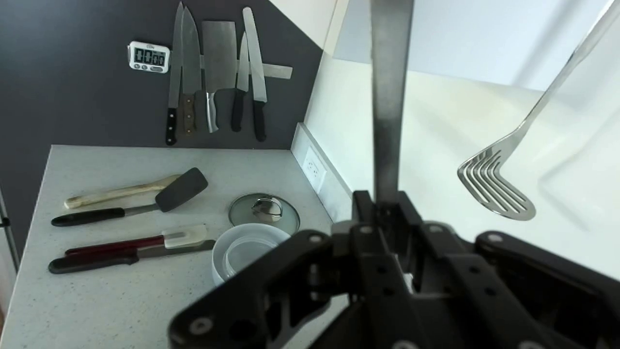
Between the desk located at x=121, y=301 and the spot at pixel x=32, y=81, the nearer to the camera turns out to be the desk located at x=121, y=301.
The silver utensil located at x=391, y=97 sits 12.1 centimeters from the camera.
The actual distance between the spot at pixel x=561, y=51 and the slotted turner located at x=499, y=184 is close to 16.3 centimeters.
